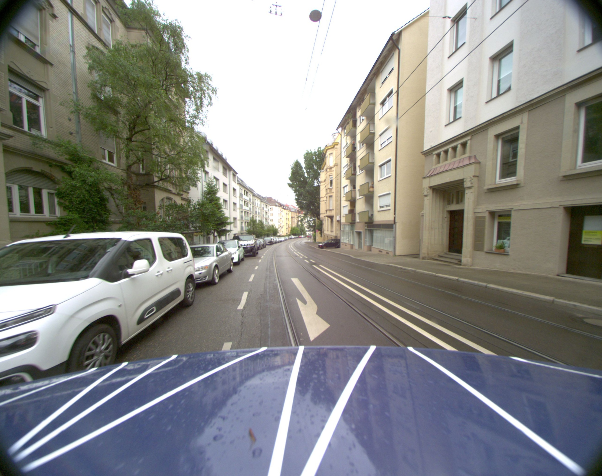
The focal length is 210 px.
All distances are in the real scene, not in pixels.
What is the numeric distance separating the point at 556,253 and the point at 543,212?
1397 mm

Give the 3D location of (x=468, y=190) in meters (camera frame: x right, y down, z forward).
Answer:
(7.61, -2.26, 9.65)

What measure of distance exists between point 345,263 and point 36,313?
40.5ft

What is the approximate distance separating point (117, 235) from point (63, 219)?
83.1 inches

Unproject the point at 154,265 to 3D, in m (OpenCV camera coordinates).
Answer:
(-2.64, 0.44, 3.77)

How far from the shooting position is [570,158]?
21.6ft

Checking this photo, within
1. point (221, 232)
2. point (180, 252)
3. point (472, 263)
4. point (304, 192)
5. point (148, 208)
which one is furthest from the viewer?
point (304, 192)

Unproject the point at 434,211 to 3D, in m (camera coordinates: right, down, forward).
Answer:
(7.54, -1.65, 12.08)

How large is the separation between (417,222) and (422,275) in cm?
847

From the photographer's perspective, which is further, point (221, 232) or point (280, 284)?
point (221, 232)

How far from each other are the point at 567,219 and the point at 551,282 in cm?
202

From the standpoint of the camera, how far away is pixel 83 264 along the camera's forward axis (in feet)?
12.2

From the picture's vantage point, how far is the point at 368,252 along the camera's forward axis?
2089cm

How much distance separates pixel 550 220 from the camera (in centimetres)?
700

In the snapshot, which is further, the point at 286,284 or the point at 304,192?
the point at 304,192

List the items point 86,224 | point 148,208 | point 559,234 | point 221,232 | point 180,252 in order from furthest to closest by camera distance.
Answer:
point 221,232 > point 148,208 > point 86,224 > point 559,234 > point 180,252

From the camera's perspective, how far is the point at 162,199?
52.5 feet

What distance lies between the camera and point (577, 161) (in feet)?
21.6

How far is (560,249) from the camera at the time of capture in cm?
681

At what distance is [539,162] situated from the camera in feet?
24.1

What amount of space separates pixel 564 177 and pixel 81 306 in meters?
11.8

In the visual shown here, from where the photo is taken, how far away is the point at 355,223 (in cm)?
2446

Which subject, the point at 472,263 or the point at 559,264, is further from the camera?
the point at 472,263
